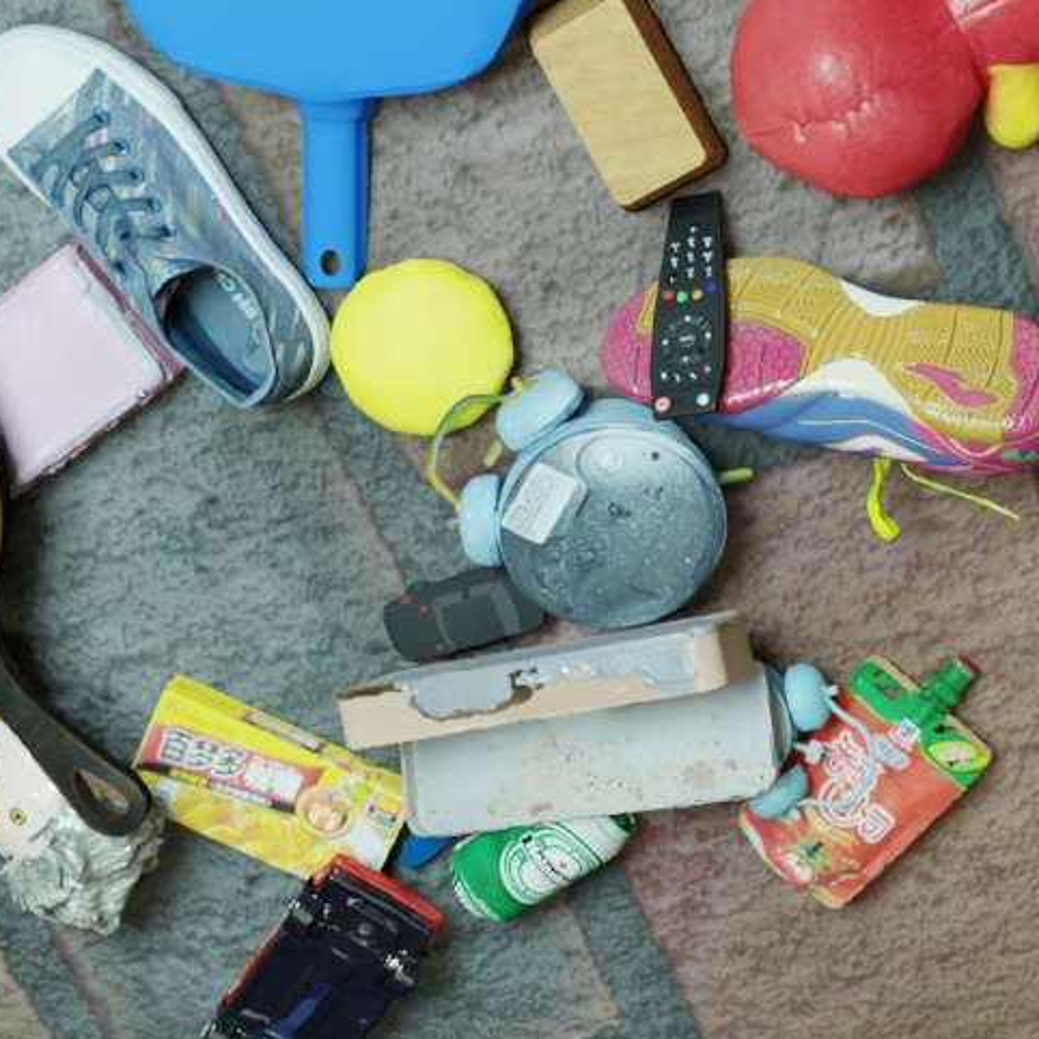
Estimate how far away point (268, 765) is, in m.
1.104
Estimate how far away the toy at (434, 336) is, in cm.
102.3
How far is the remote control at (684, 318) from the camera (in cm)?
98.0
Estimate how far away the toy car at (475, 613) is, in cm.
106.9
